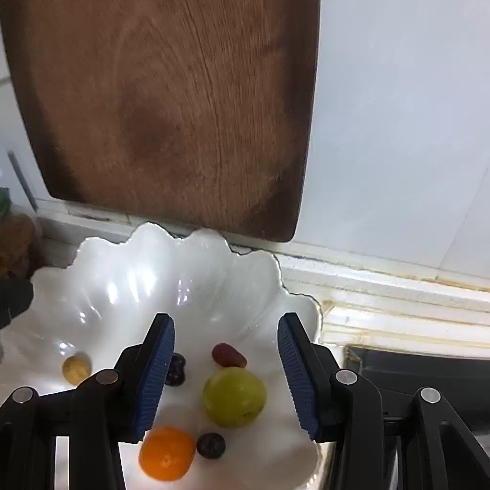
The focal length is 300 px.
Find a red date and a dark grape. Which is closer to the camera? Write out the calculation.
Red date: at (229, 355), depth ≈ 23.9 cm
Dark grape: at (211, 445), depth ≈ 18.4 cm
Compare the depths: 18.4 < 23.9
Closer: dark grape
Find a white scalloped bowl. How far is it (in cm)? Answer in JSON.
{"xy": [149, 285], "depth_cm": 29.2}
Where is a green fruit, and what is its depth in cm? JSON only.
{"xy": [234, 396], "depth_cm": 18.7}
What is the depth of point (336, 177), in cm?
21.6
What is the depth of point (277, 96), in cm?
15.5
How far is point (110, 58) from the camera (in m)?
0.167
